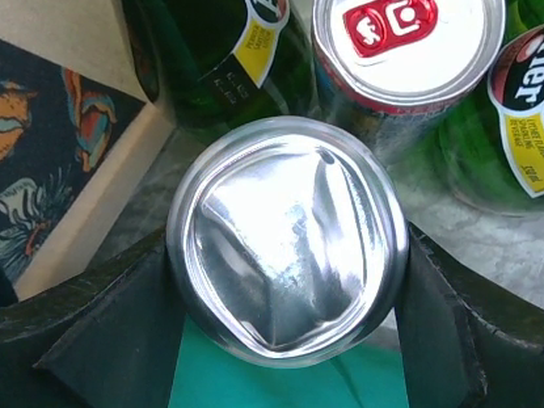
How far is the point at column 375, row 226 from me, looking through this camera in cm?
Looking through the camera, the point at column 375, row 226 is about 11.3 centimeters away.
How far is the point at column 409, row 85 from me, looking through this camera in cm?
Looking through the camera, the point at column 409, row 85 is about 13.4 centimeters away.
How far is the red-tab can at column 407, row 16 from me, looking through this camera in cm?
Looking through the camera, the red-tab can at column 407, row 16 is about 13.3 centimeters away.
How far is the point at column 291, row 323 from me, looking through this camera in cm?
Looking through the camera, the point at column 291, row 323 is about 11.4 centimeters away.
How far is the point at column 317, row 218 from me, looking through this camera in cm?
Looking through the camera, the point at column 317, row 218 is about 11.3 centimeters away.
